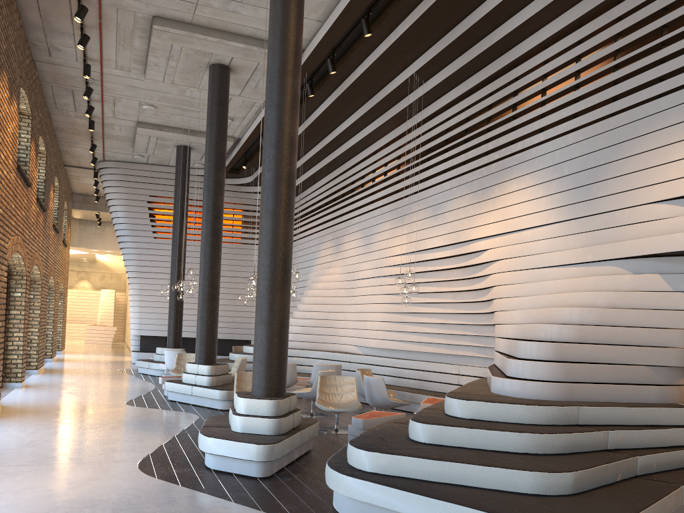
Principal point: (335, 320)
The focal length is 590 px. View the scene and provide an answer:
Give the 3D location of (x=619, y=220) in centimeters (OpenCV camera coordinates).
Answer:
(304, -106, 629)

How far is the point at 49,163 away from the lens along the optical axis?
14453 millimetres

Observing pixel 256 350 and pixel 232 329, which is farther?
pixel 232 329

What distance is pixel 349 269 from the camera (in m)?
13.3

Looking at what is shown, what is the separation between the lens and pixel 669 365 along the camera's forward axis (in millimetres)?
5568

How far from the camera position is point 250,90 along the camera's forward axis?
11506mm

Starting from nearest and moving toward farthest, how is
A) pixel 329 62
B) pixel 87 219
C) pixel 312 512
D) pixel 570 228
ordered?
1. pixel 312 512
2. pixel 570 228
3. pixel 329 62
4. pixel 87 219

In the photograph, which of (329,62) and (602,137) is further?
(329,62)

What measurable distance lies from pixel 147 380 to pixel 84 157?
789 cm

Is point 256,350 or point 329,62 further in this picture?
point 329,62

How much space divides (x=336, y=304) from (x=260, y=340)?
24.3 feet

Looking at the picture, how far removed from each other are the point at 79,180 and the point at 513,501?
20458mm

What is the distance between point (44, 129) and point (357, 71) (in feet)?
24.4

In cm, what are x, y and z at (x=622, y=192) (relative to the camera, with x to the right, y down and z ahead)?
(306, -135, 625)

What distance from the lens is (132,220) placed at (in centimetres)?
1805

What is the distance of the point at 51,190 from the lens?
1523 centimetres

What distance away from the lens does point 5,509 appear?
14.6ft

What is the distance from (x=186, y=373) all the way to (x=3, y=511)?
609 centimetres

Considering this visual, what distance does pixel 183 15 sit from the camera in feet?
29.7

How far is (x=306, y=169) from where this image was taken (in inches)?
614

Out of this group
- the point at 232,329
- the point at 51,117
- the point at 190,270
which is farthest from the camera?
the point at 232,329

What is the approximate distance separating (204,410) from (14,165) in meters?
4.99

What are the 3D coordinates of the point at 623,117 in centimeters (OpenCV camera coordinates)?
(308, -216, 629)
